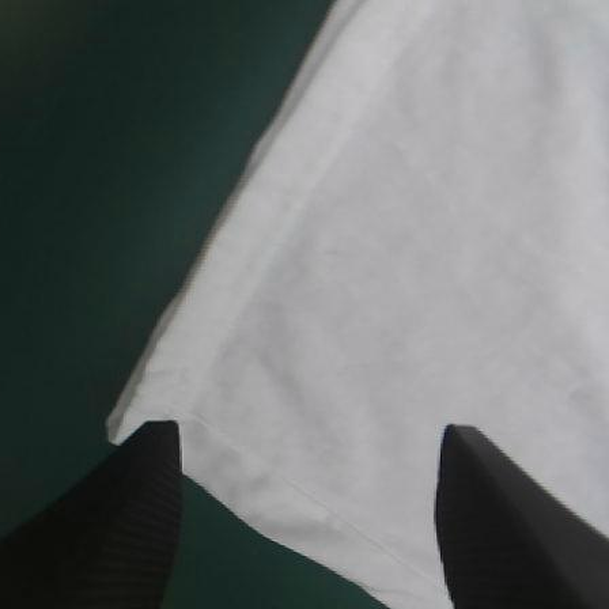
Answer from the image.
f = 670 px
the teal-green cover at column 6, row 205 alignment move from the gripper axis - 3.7 inches left, then 1.0 inches up.
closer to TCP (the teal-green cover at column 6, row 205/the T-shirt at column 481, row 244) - The T-shirt.
